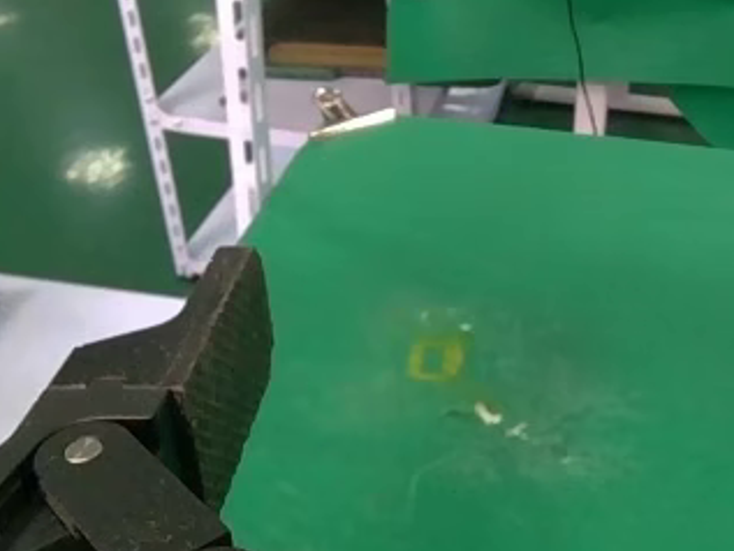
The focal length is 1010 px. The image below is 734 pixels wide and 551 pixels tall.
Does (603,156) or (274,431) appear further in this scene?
(603,156)

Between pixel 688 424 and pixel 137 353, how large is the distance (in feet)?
1.389

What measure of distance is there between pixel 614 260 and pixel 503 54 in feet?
1.943

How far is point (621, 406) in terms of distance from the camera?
516 millimetres

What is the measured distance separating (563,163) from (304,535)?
33.9 cm

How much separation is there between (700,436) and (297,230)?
280 millimetres

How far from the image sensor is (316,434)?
0.514 metres

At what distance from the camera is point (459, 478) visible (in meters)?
0.486

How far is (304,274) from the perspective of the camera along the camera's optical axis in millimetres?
609

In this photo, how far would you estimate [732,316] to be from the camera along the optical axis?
56.2 centimetres

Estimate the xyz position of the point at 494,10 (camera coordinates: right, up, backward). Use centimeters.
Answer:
(14.6, 30.1, -112.0)

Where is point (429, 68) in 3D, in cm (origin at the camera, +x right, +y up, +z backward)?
(7.6, 24.5, -118.1)

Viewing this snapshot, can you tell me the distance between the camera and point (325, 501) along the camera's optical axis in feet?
1.583

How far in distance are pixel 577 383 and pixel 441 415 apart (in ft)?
0.247

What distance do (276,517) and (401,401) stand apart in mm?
89

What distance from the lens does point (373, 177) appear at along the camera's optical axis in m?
0.688

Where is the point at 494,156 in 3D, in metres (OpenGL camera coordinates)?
(0.091, 0.084, -0.701)

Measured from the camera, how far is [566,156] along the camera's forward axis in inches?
27.52

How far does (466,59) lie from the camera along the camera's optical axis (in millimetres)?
1161
